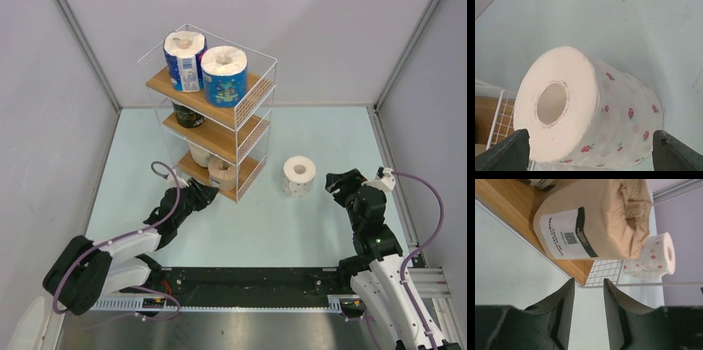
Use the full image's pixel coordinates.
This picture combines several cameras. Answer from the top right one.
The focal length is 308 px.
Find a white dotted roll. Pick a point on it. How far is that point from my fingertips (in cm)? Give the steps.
Where the fingertips would meet: at (589, 135), depth ≈ 14.9 cm
White dotted roll: at (589, 111), depth ≈ 24.0 cm
Forward = object depth - fingertip depth = 24.0 - 14.9 = 9.1 cm
Right of the fingertips ≈ -0.1 cm
Down from the fingertips ≈ -0.9 cm
Straight-line distance = sqrt(forward^2 + right^2 + down^2) = sqrt(9.1^2 + (-0.1)^2 + (-0.9)^2) = 9.1 cm
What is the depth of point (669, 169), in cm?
11.7
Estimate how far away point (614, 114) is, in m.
0.257
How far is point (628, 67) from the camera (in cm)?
37.2
